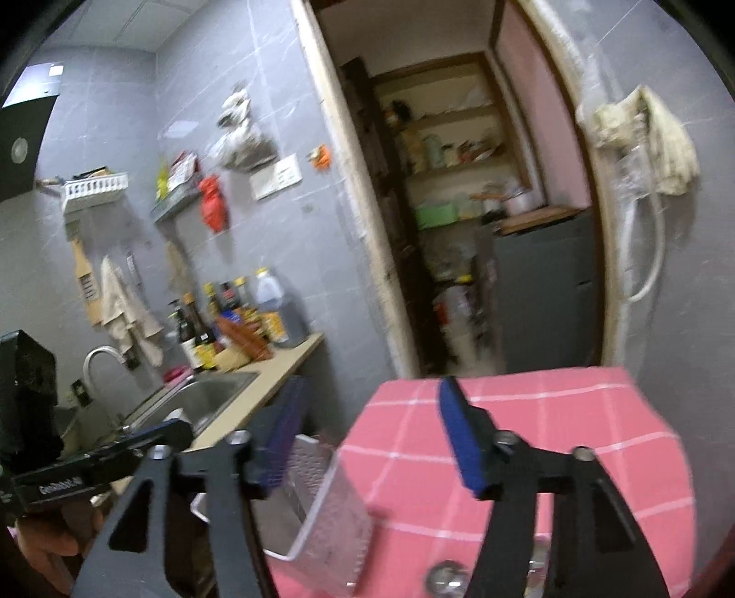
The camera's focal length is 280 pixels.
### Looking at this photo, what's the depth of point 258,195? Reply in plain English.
Approximately 77.6 cm.

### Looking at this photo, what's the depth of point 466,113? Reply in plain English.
Approximately 153.7 cm.

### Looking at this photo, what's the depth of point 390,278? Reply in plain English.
Approximately 81.1 cm.

